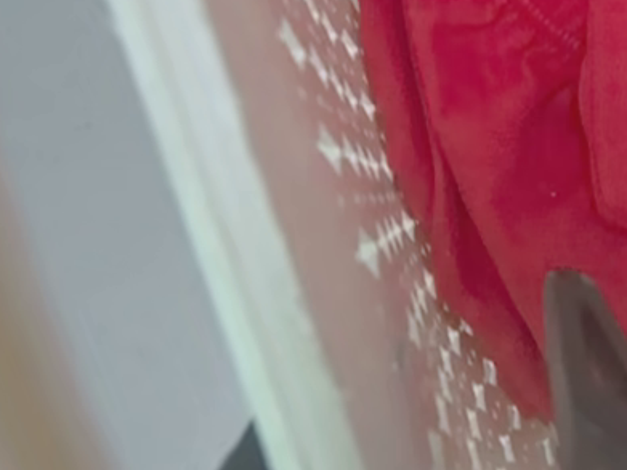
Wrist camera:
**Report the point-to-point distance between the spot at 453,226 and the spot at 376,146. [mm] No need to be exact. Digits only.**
33

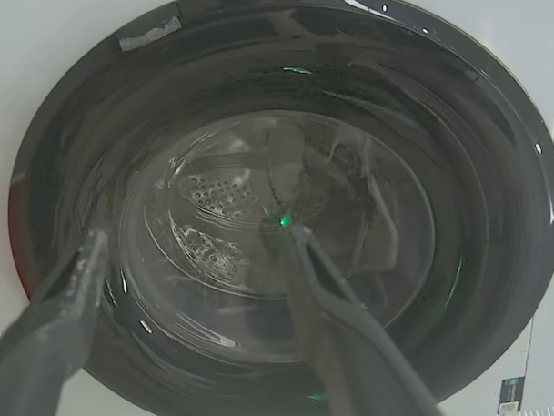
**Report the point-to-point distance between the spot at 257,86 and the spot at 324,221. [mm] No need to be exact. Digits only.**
181

